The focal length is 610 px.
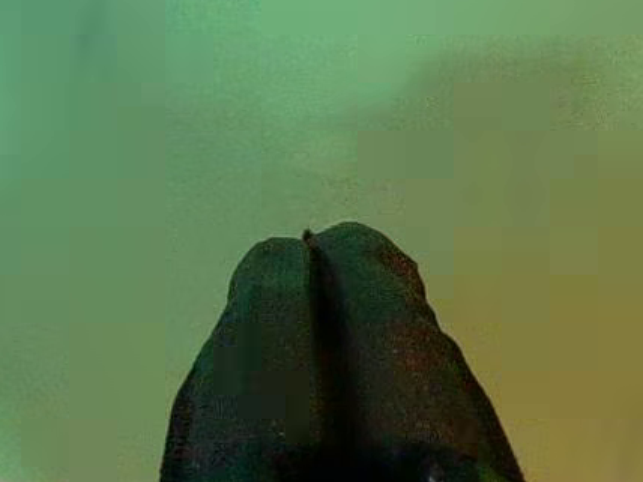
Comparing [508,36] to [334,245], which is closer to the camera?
[334,245]

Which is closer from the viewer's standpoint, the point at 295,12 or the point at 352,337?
the point at 352,337

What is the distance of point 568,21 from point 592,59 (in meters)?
0.010

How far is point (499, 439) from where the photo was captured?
65 mm

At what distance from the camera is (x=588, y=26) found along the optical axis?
12.7 centimetres

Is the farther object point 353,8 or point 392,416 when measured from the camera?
point 353,8

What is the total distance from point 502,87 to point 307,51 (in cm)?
4.5

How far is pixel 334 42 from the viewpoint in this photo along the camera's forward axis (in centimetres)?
13.8

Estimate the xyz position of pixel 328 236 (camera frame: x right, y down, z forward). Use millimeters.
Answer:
(1, -1, 94)

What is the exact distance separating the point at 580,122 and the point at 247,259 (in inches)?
3.52

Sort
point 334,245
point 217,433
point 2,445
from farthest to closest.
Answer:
point 2,445 > point 334,245 > point 217,433

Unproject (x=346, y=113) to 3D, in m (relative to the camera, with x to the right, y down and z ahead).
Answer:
(0.006, -0.031, 0.148)

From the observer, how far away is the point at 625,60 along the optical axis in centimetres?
13.1

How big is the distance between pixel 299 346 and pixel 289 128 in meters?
0.095

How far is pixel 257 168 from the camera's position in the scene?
0.161 m

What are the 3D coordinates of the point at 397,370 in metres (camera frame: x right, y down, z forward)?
(0.008, 0.013, 0.065)

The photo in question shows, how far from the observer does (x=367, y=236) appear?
0.302 feet

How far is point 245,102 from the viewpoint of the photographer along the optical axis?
15.1cm

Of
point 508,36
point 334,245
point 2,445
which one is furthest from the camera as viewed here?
point 2,445

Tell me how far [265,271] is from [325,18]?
77mm

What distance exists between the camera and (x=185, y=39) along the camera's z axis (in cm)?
14.3

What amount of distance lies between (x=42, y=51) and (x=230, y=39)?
5.3 centimetres

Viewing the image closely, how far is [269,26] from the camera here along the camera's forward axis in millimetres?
138
